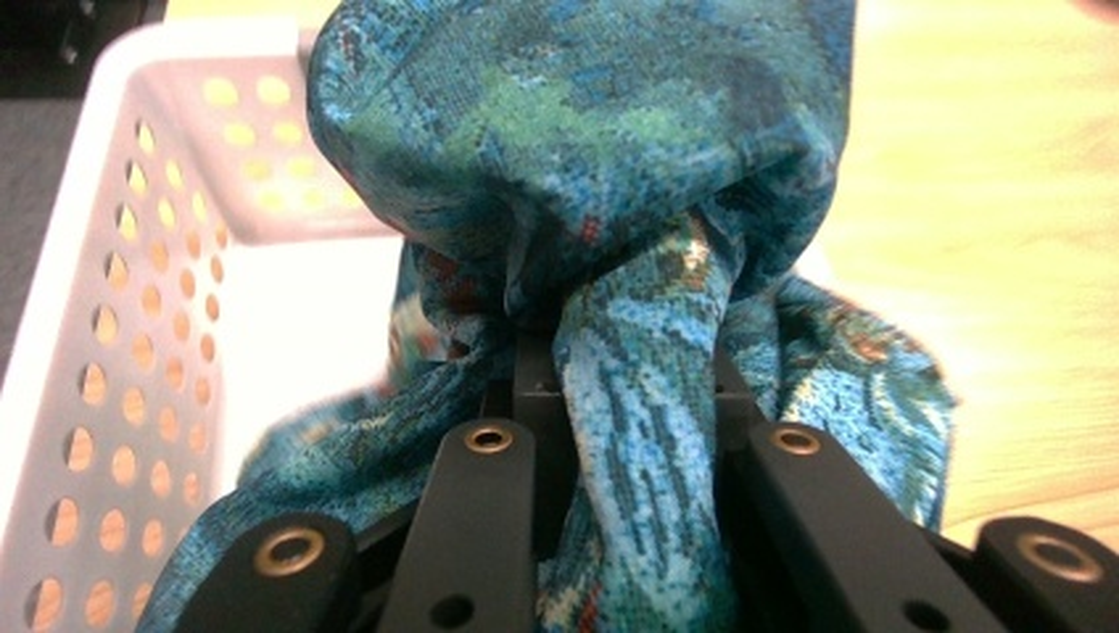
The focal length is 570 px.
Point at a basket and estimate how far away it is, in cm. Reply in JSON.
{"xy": [207, 312], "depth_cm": 17.7}
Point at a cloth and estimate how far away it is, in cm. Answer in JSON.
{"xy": [589, 143], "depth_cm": 7.7}
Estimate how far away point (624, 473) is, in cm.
7.0
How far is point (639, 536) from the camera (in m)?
0.07
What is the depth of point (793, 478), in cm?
6.7
